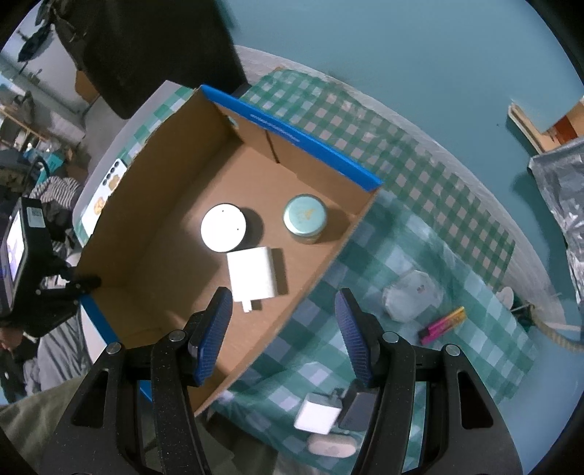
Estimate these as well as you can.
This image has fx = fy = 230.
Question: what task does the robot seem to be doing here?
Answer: It seems to be sorting small items between the tabletop and a box.

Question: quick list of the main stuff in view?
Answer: box, checked cloth, small white items, gripper jaws

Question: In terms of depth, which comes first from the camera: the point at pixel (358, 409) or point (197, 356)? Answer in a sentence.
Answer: In the comparison between the point at pixel (358, 409) and point (197, 356), the closer to the camera is point (197, 356).

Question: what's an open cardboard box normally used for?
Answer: It's normally used for storing or carrying things.

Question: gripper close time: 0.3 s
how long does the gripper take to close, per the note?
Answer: The gripper takes 0.3 s to close.

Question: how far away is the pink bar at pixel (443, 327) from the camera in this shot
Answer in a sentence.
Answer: In camera coordinates, the pink bar at pixel (443, 327) has a depth of 22.2 centimetres.

